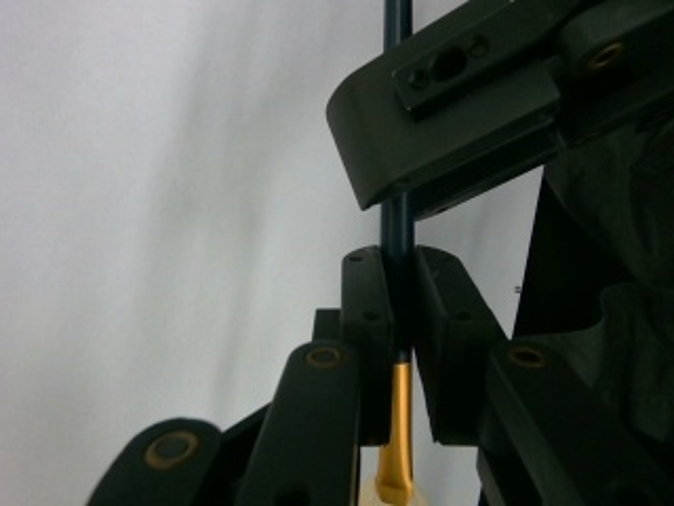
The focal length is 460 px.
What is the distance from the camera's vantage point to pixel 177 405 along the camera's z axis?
17.3 centimetres

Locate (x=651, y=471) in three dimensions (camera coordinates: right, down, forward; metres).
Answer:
(0.029, 0.020, 0.041)

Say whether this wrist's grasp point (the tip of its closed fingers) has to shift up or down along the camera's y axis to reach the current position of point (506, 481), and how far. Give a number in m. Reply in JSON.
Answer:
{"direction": "down", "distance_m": 0.021}

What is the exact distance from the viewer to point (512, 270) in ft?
0.652

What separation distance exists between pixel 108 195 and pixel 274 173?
0.196 feet

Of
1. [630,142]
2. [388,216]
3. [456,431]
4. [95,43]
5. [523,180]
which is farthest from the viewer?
[630,142]

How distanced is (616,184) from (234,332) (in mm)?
261

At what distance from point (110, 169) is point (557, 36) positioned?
0.152 m

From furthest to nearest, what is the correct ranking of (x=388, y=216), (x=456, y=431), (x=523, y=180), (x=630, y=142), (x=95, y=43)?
(x=630, y=142) > (x=523, y=180) > (x=95, y=43) > (x=388, y=216) > (x=456, y=431)

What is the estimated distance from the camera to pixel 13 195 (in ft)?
0.537

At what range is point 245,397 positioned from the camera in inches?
6.95

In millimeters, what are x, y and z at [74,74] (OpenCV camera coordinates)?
(-93, -63, 166)

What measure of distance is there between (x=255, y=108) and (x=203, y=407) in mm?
115

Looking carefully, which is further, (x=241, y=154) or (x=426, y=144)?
(x=241, y=154)

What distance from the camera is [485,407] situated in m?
0.063

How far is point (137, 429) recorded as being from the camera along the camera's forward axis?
171 millimetres

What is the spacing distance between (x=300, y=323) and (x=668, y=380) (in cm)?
23.4

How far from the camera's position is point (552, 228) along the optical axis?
29.3 centimetres

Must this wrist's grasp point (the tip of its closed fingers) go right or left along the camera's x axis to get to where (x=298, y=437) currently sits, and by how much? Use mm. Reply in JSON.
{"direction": "left", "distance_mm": 19}

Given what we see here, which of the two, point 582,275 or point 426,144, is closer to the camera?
point 426,144

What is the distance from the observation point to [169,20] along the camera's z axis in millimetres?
170

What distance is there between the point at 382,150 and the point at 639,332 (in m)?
0.281

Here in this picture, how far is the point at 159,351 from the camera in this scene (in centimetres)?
17.2

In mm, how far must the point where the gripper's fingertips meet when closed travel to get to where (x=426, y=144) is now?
50

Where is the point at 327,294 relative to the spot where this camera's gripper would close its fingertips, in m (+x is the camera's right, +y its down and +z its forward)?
(-0.019, 0.009, 0.068)

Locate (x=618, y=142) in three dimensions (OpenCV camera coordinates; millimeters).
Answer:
(186, -73, 291)
